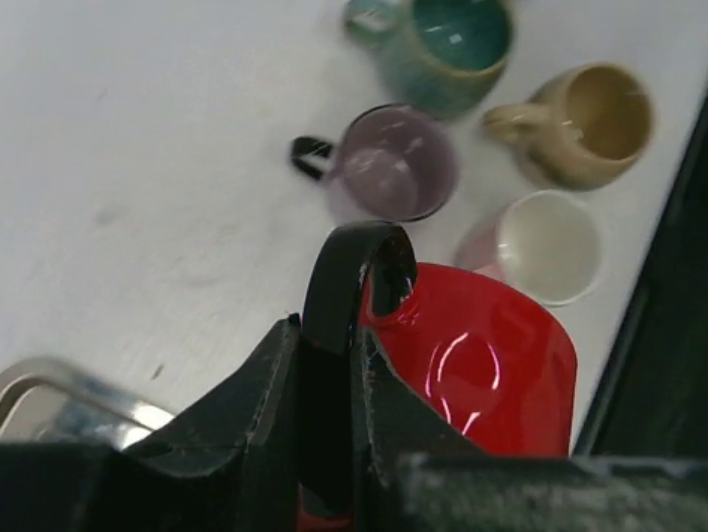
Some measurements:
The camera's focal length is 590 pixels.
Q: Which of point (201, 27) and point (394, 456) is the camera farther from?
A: point (201, 27)
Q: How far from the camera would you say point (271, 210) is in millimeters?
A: 491 mm
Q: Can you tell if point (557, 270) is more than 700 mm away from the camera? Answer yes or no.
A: no
